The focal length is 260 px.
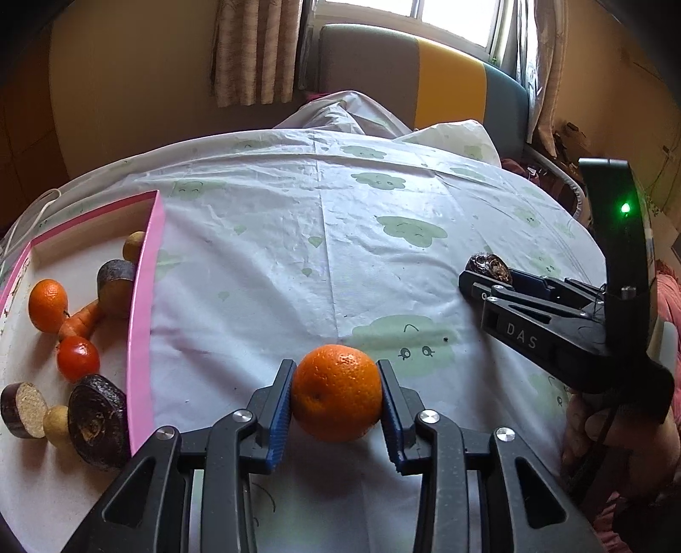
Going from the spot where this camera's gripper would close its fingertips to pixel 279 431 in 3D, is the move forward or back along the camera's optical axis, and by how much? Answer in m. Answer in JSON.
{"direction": "back", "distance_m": 0.054}

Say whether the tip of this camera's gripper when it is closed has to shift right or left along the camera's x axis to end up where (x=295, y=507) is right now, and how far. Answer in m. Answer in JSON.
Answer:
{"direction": "left", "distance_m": 0.017}

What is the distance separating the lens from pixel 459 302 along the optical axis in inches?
7.01

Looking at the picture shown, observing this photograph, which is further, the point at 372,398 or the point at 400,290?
the point at 400,290

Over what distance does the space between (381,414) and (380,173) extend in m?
0.291

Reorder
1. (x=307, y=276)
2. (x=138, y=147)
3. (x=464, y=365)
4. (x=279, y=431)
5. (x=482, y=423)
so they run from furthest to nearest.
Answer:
(x=138, y=147)
(x=307, y=276)
(x=464, y=365)
(x=482, y=423)
(x=279, y=431)

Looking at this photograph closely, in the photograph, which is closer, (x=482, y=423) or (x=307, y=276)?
(x=482, y=423)

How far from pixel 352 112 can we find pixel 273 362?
29.56 inches

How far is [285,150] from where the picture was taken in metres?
0.318

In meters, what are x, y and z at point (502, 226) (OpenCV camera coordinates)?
(0.206, -0.087, 0.268)

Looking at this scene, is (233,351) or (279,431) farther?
(233,351)

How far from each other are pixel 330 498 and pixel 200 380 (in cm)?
8.8

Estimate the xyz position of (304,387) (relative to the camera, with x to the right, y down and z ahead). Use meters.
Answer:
(-0.011, 0.035, 0.095)

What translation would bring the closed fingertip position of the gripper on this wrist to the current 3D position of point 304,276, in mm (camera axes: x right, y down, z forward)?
(-21, -49, 47)

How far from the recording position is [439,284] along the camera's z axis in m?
0.188

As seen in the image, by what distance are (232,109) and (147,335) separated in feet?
3.820

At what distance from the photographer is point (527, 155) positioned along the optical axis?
101.4 centimetres

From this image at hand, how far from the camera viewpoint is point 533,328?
9.5 cm

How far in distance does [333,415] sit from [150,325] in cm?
12.7

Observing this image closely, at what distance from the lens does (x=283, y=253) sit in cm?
19.1

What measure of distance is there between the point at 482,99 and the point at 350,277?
128.6cm

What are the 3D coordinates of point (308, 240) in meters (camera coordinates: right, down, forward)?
(-0.021, -0.044, 0.203)

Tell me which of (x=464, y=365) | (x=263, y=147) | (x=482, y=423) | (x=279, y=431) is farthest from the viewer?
(x=263, y=147)

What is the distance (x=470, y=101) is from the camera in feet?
2.664

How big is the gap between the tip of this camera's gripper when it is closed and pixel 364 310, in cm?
4.7

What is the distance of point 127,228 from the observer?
0.602 feet

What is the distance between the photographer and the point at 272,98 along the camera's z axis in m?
0.761
